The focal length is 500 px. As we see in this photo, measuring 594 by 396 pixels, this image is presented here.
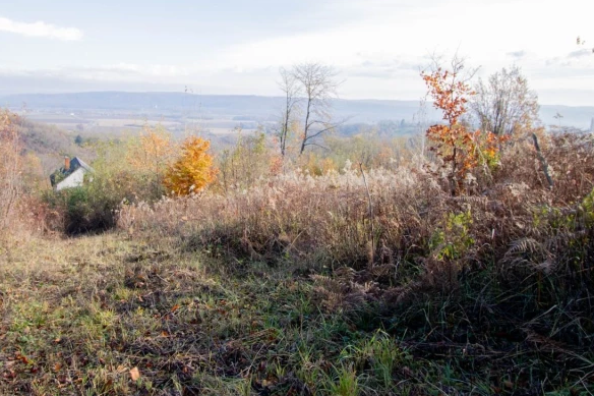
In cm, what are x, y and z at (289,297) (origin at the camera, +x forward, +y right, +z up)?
(478, -9, -90)

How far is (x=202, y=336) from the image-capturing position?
162 inches

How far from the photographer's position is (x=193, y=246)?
661 centimetres

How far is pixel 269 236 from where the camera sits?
6.42 meters

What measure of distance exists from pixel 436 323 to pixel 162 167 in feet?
53.2

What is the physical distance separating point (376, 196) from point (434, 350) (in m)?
2.45

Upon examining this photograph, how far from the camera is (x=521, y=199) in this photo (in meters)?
4.51

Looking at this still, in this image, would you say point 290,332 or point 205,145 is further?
point 205,145

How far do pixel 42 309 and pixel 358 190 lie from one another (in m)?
3.74

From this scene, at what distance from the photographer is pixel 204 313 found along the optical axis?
4555 millimetres

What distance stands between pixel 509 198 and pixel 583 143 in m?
1.31

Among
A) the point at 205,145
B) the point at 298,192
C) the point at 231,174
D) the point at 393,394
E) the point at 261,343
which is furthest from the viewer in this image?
the point at 205,145

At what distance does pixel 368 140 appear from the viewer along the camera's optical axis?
3353 centimetres

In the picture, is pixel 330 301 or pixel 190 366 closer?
pixel 190 366

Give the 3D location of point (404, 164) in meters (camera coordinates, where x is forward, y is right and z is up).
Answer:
(8.71, 1.81, 0.60)

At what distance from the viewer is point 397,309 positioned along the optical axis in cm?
424

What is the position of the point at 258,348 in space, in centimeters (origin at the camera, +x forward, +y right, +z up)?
(392, -30, -112)

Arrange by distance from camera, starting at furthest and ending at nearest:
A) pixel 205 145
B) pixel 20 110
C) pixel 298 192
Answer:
1. pixel 205 145
2. pixel 20 110
3. pixel 298 192

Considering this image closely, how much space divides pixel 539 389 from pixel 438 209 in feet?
6.70

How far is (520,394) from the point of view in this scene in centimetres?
320

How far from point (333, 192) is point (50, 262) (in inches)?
144

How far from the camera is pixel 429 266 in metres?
4.19

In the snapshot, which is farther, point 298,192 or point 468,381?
point 298,192
